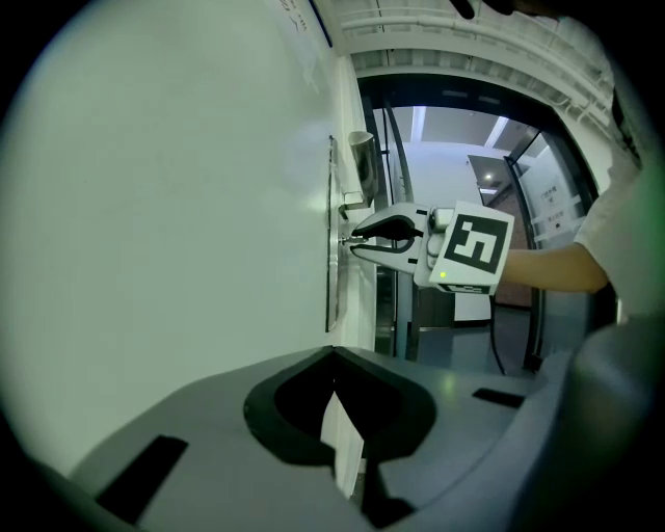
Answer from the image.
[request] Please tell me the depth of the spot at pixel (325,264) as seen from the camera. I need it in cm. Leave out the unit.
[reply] 20.5
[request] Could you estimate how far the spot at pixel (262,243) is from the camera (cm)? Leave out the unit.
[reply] 9.7
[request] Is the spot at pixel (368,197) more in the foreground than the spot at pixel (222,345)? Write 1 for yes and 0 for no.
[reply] 0
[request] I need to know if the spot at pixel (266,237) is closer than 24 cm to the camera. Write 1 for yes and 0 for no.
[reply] 1
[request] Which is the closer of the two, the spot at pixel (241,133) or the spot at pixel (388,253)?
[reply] spot at pixel (241,133)
